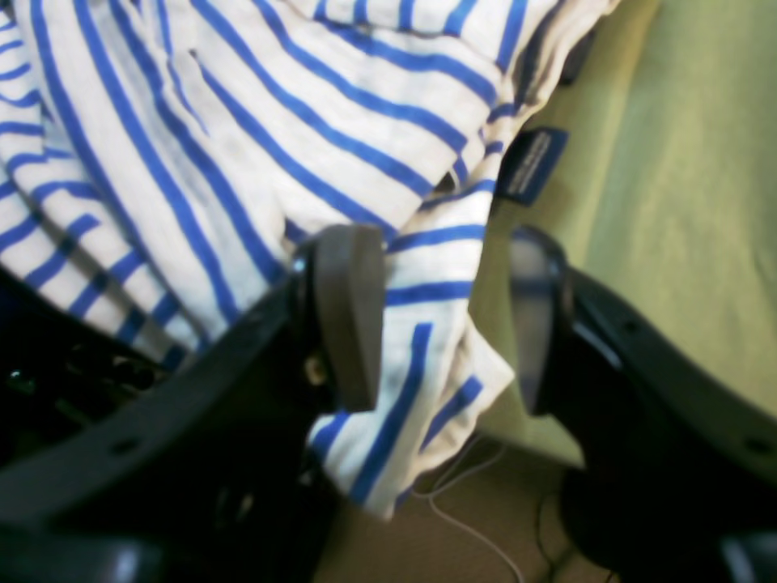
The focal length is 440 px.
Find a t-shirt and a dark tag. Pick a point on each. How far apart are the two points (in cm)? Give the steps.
T-shirt: at (419, 340), depth ≈ 14.1 cm
Dark tag: at (532, 164), depth ≈ 17.1 cm
Gap in the image plane ≈ 7.7 cm
Depth gap = 17.1 − 14.1 = 3.0 cm
Total distance = √(gap in the image plane² + depth gap²) = √(7.7² + 3.0²) = 8.3 cm
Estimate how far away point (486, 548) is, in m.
0.82
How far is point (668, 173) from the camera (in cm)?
18.1
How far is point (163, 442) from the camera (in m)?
0.06
